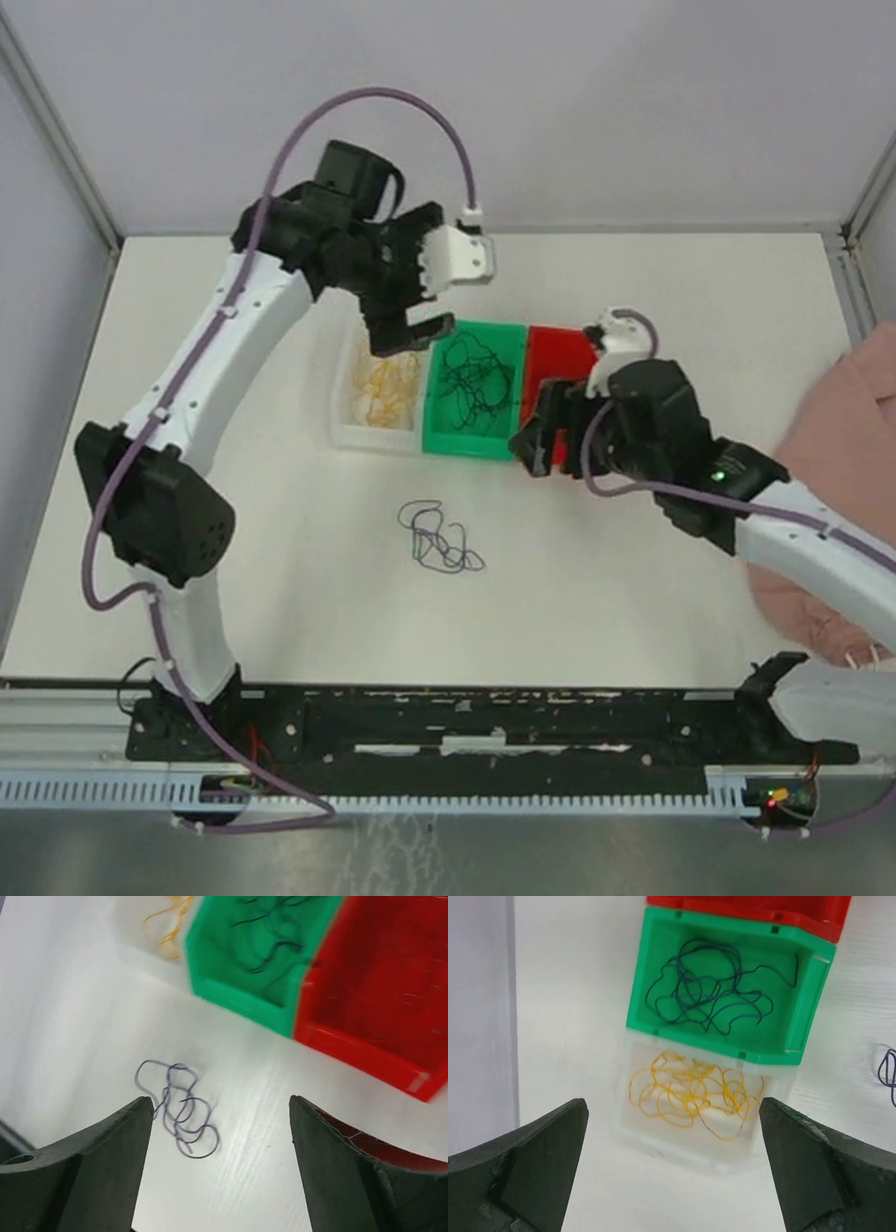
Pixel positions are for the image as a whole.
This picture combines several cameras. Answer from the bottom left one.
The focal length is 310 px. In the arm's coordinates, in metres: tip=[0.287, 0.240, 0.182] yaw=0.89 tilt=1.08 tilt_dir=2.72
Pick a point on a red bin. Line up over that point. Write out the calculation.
Red bin: at (320, 1034)
Spot straight below the gripper: (296, 1104)
Offset right in the picture ~ 0.032 m
Offset up in the picture ~ 0.057 m
Picture right, in the arm's axes = (cos(yaw), sin(yaw)) = (cos(0.89), sin(0.89)) = (0.629, 0.777)
Picture up, in the arm's axes = (-sin(yaw), cos(yaw)) = (-0.777, 0.629)
Move = offset right * picture right + offset up * picture up = 0.032 * (0.629, 0.777) + 0.057 * (-0.777, 0.629) = (-0.024, 0.061) m
Target = tip + move = (0.287, 0.240) + (-0.024, 0.061) = (0.263, 0.301) m
Length of the move = sqrt((-0.024)**2 + 0.061**2) = 0.066 m
Lined up before moving (within 0.02 m)? 0.066 >= 0.02, so no
